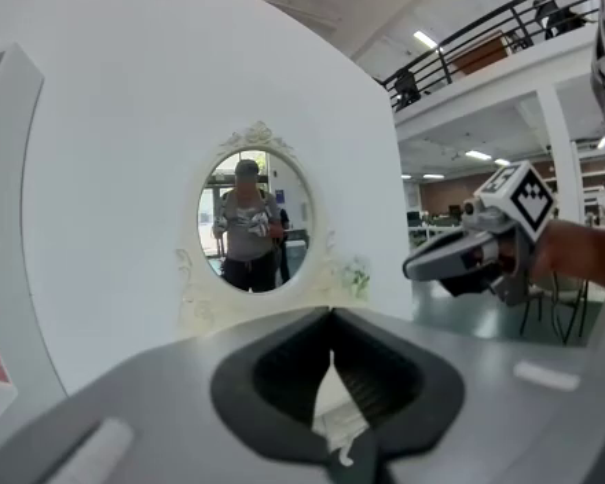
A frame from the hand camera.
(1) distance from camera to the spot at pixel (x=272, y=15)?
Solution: 74.9 cm
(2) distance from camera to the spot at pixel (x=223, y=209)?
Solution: 75.9 cm
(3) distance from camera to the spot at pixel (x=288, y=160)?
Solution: 82.1 cm
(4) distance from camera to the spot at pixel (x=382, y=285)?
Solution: 113.3 cm
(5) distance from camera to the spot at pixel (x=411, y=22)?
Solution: 288.0 cm
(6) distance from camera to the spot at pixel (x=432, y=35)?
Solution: 311.7 cm
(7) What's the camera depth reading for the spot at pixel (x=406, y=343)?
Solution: 6.9 cm
